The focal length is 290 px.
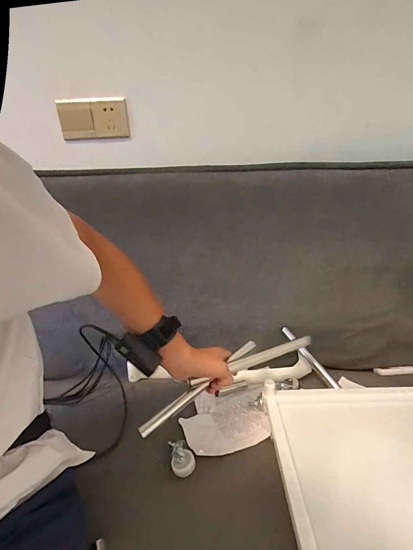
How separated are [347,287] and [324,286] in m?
0.063

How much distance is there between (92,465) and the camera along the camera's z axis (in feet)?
1.628

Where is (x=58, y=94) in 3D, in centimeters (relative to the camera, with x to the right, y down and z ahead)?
(-34.6, -42.4, 67.8)

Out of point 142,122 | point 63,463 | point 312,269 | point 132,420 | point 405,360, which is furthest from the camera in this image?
point 142,122

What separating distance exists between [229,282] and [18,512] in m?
0.513

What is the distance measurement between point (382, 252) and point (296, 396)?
0.407m

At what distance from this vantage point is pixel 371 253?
693 mm

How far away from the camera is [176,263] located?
679 millimetres

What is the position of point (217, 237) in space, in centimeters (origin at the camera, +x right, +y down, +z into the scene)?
(2.6, -8.7, 67.4)

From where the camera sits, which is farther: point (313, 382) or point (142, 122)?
point (142, 122)

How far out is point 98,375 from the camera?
2.231 feet

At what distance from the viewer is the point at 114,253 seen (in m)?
0.424

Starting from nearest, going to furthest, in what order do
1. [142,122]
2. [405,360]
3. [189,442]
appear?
1. [189,442]
2. [405,360]
3. [142,122]

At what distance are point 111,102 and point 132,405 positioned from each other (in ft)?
2.248

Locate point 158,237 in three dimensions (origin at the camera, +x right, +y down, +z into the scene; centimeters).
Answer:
(-11.0, -8.7, 66.6)

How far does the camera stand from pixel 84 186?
0.638 metres

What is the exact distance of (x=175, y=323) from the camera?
476 mm

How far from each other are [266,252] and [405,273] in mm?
367

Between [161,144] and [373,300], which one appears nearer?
[373,300]

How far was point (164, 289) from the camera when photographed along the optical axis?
68.0cm

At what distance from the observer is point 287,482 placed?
43.2cm

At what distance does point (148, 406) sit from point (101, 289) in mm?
317

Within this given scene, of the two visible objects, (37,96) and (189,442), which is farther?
(37,96)
